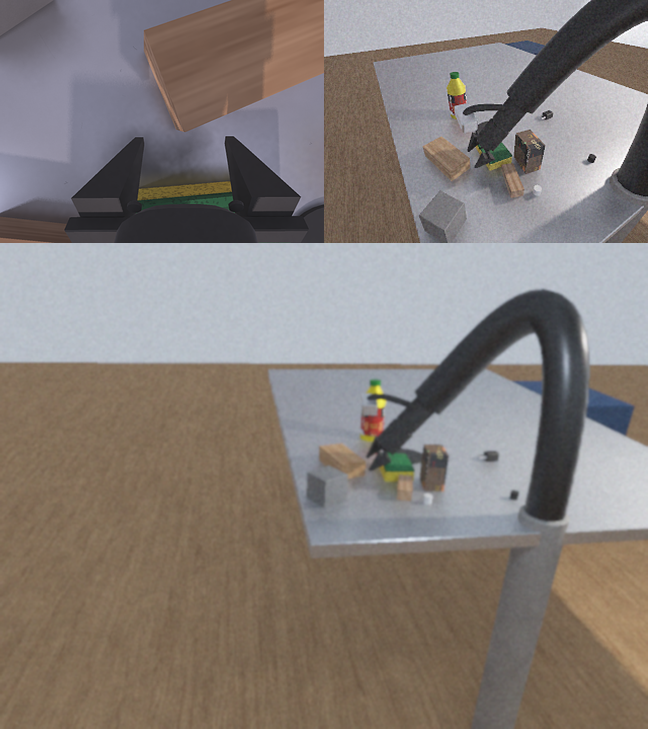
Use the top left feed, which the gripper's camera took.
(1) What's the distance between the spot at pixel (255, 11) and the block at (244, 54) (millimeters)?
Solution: Approximately 26 mm.
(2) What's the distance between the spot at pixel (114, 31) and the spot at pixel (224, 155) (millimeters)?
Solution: Approximately 118 mm.
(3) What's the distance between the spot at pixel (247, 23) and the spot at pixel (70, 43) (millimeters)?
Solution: Approximately 114 mm.
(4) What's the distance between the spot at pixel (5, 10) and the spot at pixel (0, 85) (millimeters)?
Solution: Approximately 45 mm.
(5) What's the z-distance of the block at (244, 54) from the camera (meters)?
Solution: Approximately 0.127 m.
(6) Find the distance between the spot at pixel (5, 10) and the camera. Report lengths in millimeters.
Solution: Approximately 135 mm.
